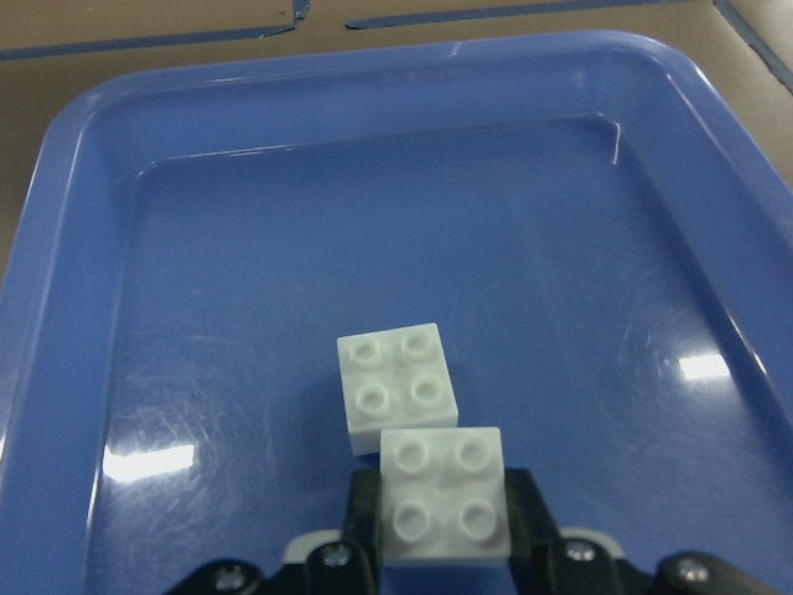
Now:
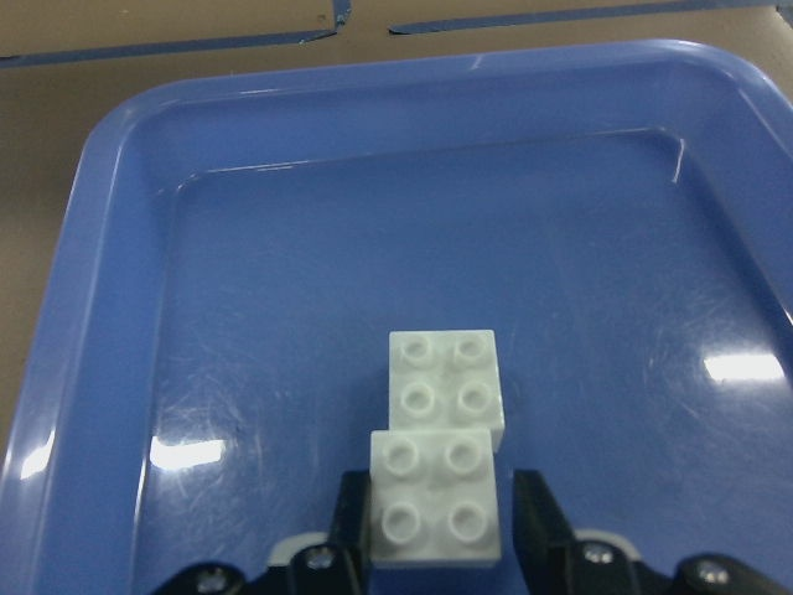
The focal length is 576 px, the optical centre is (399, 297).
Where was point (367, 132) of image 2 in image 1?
[322, 120]
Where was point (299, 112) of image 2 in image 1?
[255, 101]
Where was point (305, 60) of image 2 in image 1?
[264, 53]
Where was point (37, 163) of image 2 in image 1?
[1, 153]
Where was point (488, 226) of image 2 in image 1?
[438, 207]
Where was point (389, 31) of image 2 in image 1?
[346, 26]
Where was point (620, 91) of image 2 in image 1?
[561, 80]
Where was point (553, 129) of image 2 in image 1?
[500, 117]
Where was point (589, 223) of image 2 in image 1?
[532, 204]
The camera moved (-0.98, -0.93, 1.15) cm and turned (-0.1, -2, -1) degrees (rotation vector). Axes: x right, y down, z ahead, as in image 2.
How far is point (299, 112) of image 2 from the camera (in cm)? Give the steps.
Match in image 1: (255, 101)
Lens distortion: small
Without the rotation = (255, 101) rotated by (0.1, 2, 1) degrees = (280, 99)
Parallax in x = 280 - 299 = -19 px
Pixels from centre = 280 - 399 = -119 px
Depth = (focal length * move right - pixels from centre * move ahead) / parallax = (576 * (-0.98) - (-119) * 1.15) / (-19) = (-564.48 - (-136.85)) / (-19) = -427.63 / (-19) = 22.5 cm
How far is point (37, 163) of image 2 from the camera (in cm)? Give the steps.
Match in image 1: (1, 153)
Lens distortion: small
Without the rotation = (1, 153) rotated by (0.1, 2, 1) degrees = (32, 149)
Parallax in y = 149 - 163 = -14 px
Pixels from centre = 149 - 297 = -148 px
Depth = (focal length * move down - pixels from centre * move ahead) / parallax = (576 * (-0.93) - (-148) * 1.15) / (-14) = (-535.68 - (-170.2)) / (-14) = -365.48 / (-14) = 26.1 cm
